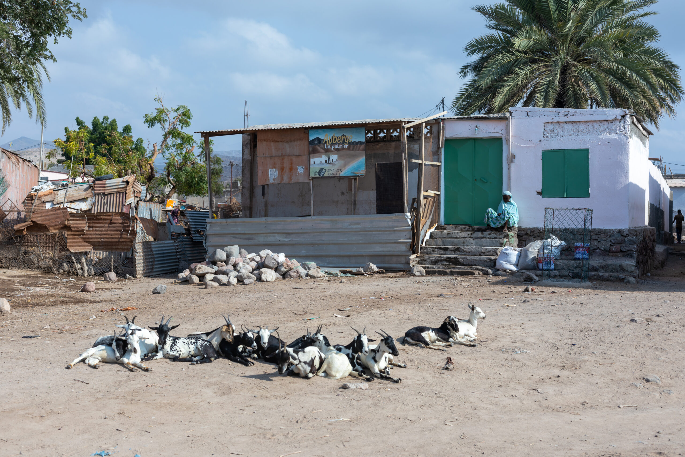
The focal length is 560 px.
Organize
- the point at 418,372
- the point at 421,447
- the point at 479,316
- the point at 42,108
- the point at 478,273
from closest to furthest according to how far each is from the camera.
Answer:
the point at 421,447 → the point at 418,372 → the point at 479,316 → the point at 478,273 → the point at 42,108

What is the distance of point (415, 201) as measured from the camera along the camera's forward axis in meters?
14.2

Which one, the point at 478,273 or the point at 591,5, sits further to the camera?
the point at 591,5

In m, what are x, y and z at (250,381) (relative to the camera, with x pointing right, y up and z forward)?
(-0.86, -1.43, 5.18)

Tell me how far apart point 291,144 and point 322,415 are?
10337mm

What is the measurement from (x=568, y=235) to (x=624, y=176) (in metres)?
1.95

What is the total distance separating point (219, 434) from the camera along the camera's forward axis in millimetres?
3961

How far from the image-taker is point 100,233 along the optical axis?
13.5m

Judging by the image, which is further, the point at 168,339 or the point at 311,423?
the point at 168,339

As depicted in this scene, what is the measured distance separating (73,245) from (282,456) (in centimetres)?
1153

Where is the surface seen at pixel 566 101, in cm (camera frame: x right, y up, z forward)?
(694, 392, 1717)

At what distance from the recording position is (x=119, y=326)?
577 centimetres

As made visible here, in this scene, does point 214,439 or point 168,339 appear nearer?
point 214,439

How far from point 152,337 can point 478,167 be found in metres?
10.5

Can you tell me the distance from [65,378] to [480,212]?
11.2 meters

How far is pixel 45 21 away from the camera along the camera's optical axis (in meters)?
11.6

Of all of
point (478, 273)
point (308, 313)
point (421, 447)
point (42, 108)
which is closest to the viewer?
point (421, 447)

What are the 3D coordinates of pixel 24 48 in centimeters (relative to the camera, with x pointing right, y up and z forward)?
(-670, 378, 1169)

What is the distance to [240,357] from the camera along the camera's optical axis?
579 centimetres

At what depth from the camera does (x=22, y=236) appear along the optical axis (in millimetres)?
13555

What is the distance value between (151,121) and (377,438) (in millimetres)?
20180

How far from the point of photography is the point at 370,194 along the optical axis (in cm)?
1502

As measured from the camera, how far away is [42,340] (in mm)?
6555
